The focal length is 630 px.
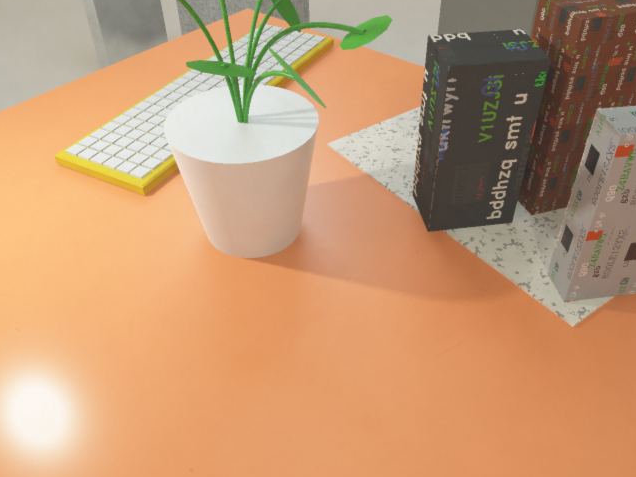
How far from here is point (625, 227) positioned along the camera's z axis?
49.8 cm

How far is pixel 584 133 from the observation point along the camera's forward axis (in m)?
0.59

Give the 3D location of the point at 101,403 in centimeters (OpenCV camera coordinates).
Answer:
(-16.6, 12.6, 48.6)

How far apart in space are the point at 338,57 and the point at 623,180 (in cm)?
56.4

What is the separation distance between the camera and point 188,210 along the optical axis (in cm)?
66.5

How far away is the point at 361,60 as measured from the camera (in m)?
0.93

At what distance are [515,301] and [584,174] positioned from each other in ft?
0.43

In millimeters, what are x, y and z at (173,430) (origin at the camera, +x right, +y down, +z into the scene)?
(-107, 142, 467)

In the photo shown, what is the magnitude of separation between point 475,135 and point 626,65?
15.0cm

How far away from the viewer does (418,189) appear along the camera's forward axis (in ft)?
2.11

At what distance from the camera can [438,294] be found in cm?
56.5

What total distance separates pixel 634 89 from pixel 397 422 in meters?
0.38

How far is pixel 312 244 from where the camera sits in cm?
62.0

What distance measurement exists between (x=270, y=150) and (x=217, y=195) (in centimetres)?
6.3

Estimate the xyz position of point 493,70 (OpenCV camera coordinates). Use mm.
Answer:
(147, -140, 517)

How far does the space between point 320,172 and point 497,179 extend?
0.21m

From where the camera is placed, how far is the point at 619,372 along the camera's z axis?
19.49 inches

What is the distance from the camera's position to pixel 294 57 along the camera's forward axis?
902 millimetres
